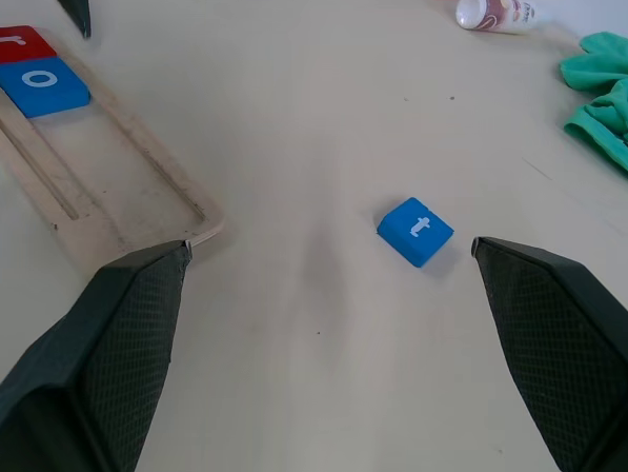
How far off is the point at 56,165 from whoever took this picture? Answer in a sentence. Looking through the camera, the point at 56,165 is about 19.5cm away.
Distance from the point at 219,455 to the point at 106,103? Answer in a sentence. The actual distance between the point at 106,103 and the point at 219,455 is close to 19.4cm.
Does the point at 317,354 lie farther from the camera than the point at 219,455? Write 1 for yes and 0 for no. 1
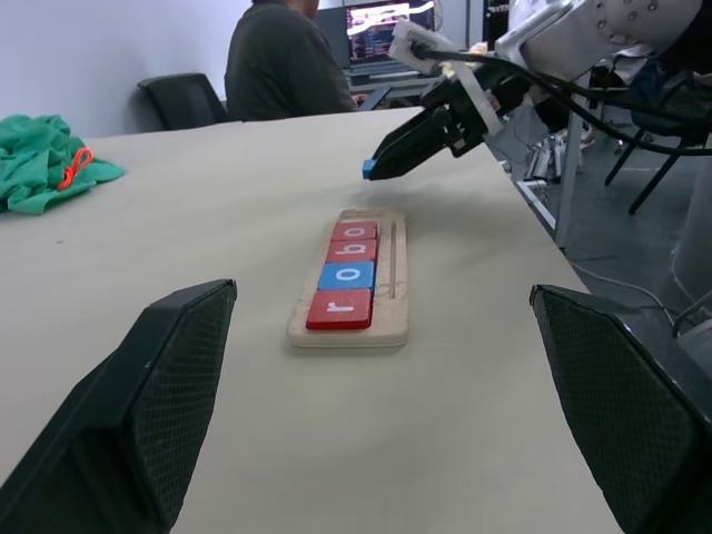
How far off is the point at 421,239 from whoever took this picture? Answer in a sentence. Looking through the camera, the point at 421,239 is about 30.3cm away.
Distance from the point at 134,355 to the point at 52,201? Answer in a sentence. The actual distance between the point at 52,201 and the point at 134,355 is close to 50.2cm.
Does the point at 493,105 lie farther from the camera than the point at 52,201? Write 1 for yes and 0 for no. 0
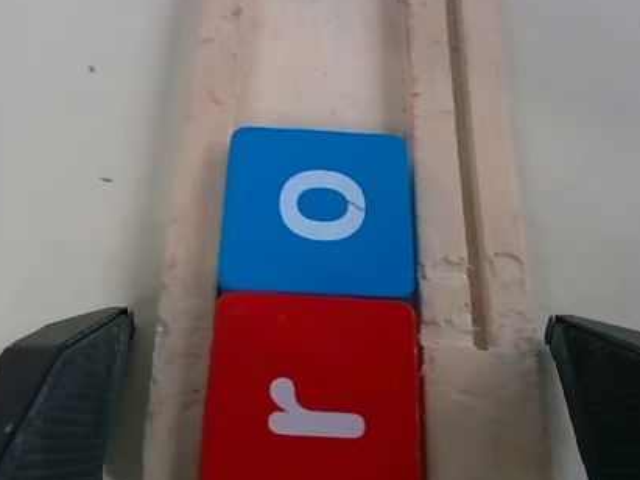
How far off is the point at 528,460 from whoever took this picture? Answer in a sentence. Looking through the camera, the point at 528,460 is about 9.0cm away.
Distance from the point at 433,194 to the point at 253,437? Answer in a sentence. The actual distance between the point at 253,437 and the point at 433,194 is close to 5.3cm.
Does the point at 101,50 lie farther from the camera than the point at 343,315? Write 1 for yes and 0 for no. 1
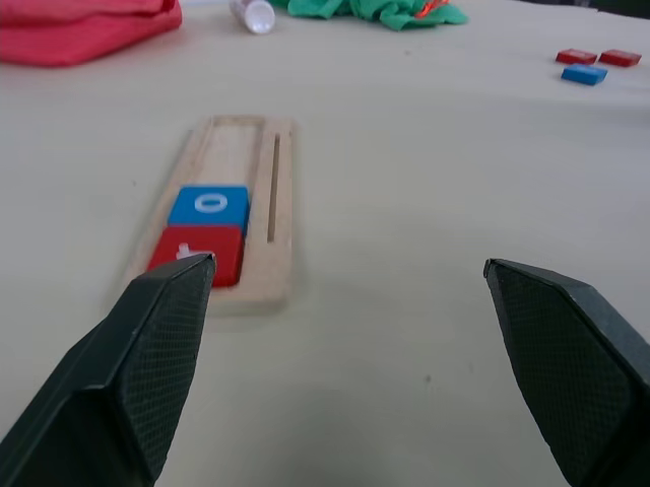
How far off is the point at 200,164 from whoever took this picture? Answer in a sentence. Looking through the camera, the point at 200,164 is about 22.2cm away.
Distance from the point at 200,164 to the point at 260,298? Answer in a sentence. The actual distance between the point at 260,298 and the point at 200,164 is close to 10.8cm.
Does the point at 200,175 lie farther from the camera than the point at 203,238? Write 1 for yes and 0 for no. 1
